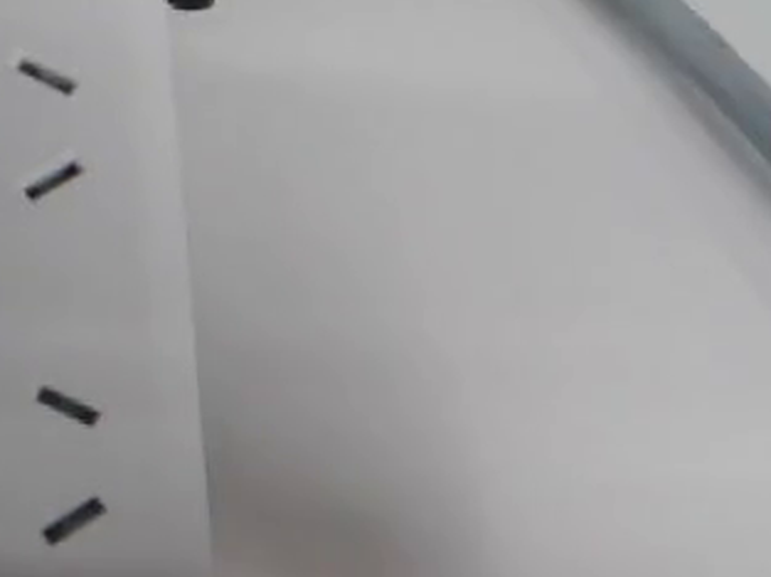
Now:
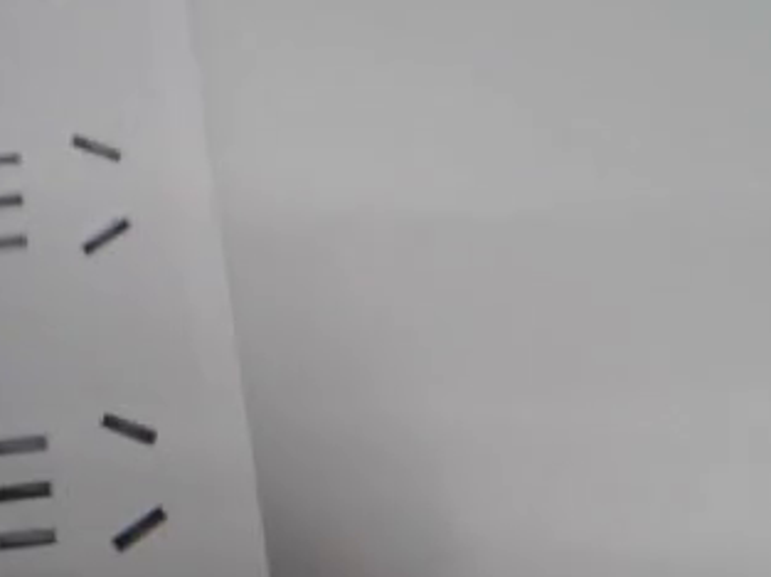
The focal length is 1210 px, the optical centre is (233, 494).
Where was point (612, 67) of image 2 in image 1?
[687, 533]
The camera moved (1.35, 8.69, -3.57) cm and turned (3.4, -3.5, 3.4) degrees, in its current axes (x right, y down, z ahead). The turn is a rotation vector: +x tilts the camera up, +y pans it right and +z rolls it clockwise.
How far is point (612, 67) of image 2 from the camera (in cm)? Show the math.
Match in image 1: (687, 533)
Lens distortion: small
Corrected for the turn = (687, 533) rotated by (-3.4, 3.5, -3.4) degrees = (779, 577)
Shift in y = 577 - 67 = 510 px
Pixels from centre = 577 - 494 = 83 px
Depth = (focal length · move down - pixels from centre · move ahead) / shift = (1210 · 8.69 - 83 · (-3.57)) / 510 = (10514.9 - (-296.31)) / 510 = 10811.21 / 510 = 21.2 cm
